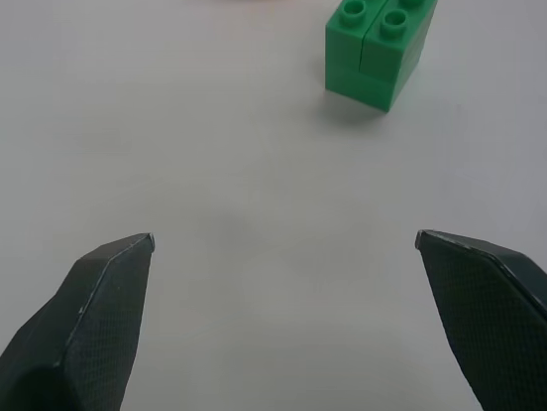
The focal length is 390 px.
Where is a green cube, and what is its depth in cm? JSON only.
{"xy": [381, 38], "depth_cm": 14.0}
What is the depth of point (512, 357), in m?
0.066
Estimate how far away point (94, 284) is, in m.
0.067
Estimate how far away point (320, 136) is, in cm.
16.3
